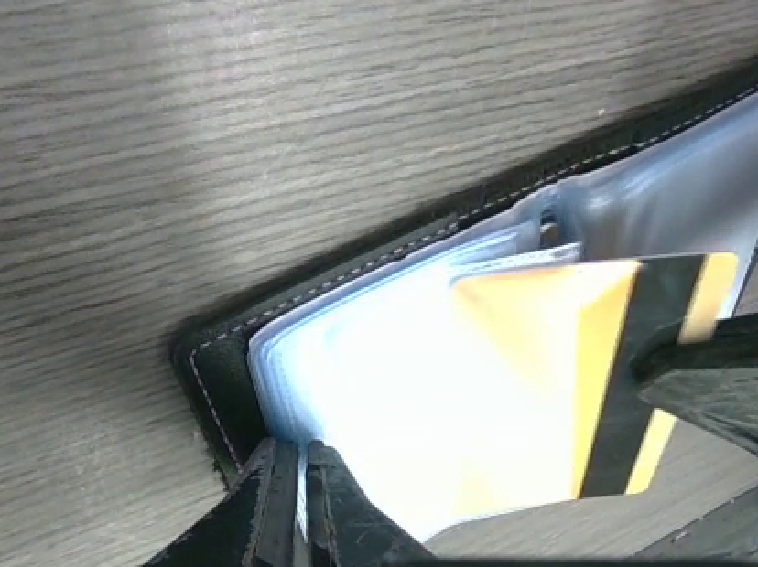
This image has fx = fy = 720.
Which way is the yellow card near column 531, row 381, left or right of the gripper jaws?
Confirmed: right.
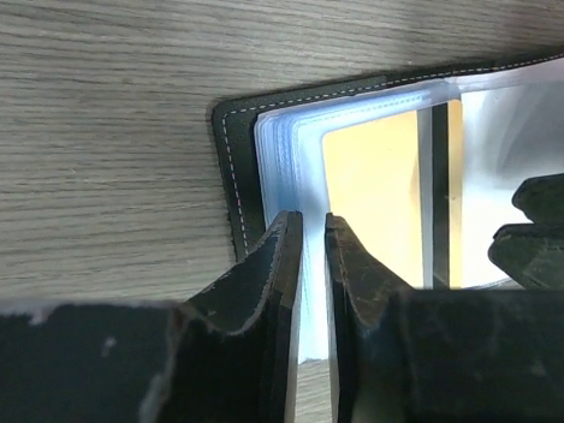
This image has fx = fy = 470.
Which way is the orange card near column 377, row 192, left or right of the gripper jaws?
Confirmed: right.
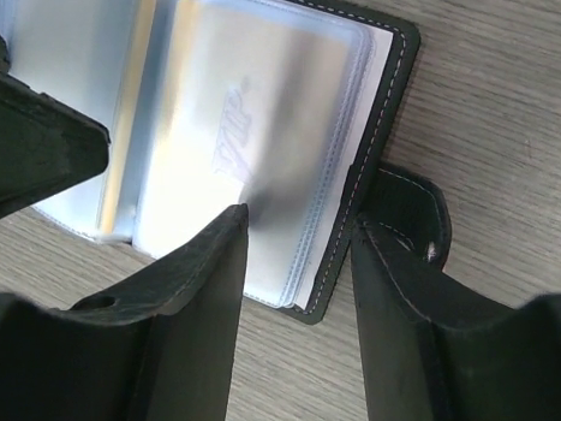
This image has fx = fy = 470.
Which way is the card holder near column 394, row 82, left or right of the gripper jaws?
Confirmed: right.
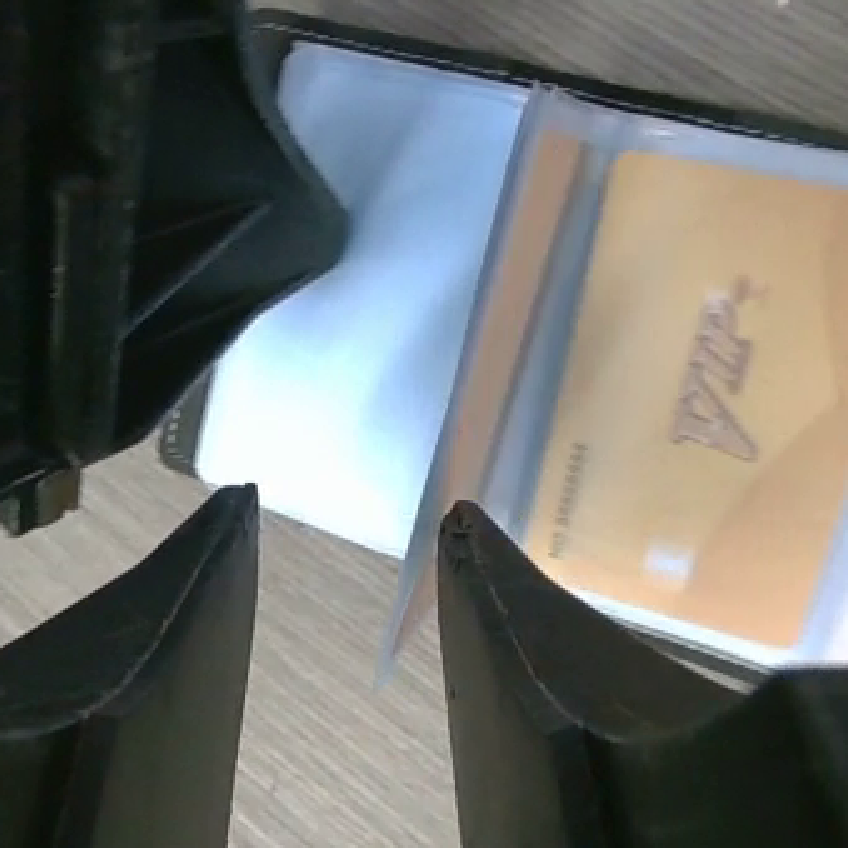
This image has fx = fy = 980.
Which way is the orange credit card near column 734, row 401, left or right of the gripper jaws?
Confirmed: right.
